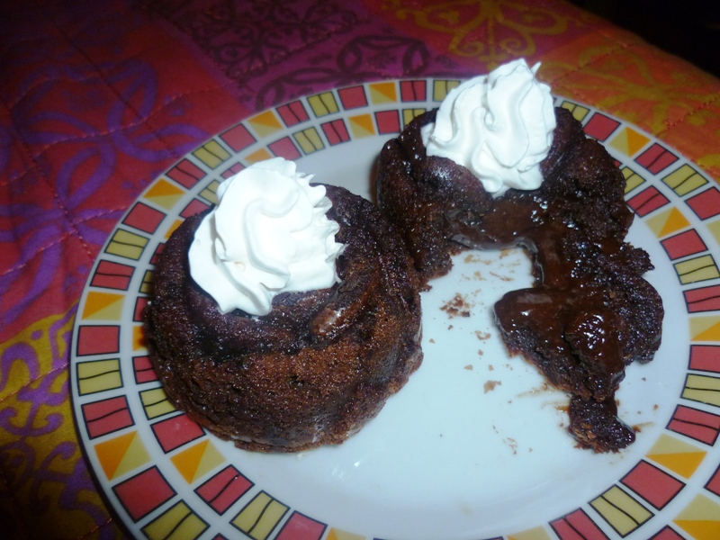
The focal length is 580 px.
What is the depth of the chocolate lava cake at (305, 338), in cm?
17.5
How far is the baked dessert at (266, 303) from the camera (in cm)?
17.5
